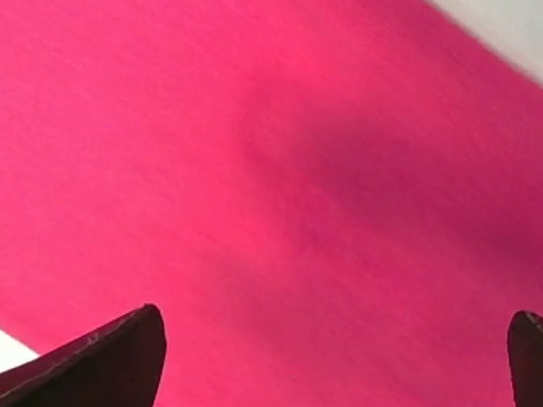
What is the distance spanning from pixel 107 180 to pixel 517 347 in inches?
6.18

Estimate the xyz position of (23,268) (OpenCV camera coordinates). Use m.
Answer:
(-0.100, 0.027, 0.273)

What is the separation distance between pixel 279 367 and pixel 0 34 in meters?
0.151

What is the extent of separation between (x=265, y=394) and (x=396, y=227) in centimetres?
9.5

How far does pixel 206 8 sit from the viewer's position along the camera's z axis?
194 millimetres

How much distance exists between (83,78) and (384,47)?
0.337ft

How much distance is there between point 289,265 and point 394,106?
69 mm

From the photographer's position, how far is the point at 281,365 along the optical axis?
242 millimetres

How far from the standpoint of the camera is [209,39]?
19.7 centimetres

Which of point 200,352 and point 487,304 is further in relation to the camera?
point 200,352

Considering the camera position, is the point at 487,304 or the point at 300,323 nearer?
the point at 487,304

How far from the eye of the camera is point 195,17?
0.196 meters

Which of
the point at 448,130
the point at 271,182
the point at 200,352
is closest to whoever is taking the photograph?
the point at 448,130

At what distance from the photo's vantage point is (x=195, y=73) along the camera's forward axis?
0.204 meters

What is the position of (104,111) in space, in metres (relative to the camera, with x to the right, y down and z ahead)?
(-0.055, -0.030, 0.225)

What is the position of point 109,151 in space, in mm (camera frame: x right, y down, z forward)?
(-55, -17, 231)

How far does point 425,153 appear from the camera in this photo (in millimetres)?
187

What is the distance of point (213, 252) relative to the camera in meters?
0.232

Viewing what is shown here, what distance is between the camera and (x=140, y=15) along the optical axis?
204mm

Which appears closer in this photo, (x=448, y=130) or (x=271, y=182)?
(x=448, y=130)

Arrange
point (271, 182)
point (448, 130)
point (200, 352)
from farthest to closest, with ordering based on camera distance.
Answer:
point (200, 352) → point (271, 182) → point (448, 130)

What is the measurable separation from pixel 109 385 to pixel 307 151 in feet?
0.342

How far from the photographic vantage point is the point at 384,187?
7.72 inches
